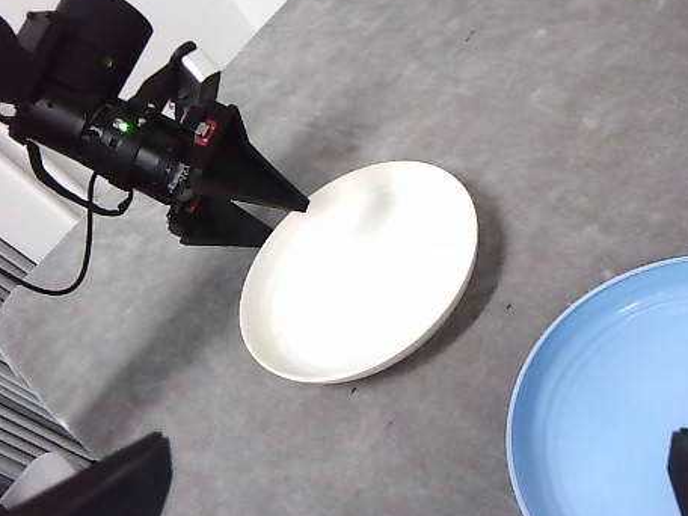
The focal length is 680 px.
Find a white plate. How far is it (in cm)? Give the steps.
Location: (358, 276)
Edges: (258, 360), (463, 189)
Span in pixels = sqrt((463 - 258)**2 + (360 - 189)**2) = 267 px
Actual span ~ 19.2 cm
Depth = focal length * actual span / span in pixels = 680 * 19.2 / 267 = 48.9 cm
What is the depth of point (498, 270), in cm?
47.0
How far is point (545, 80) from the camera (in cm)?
56.2
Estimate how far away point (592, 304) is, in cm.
39.5
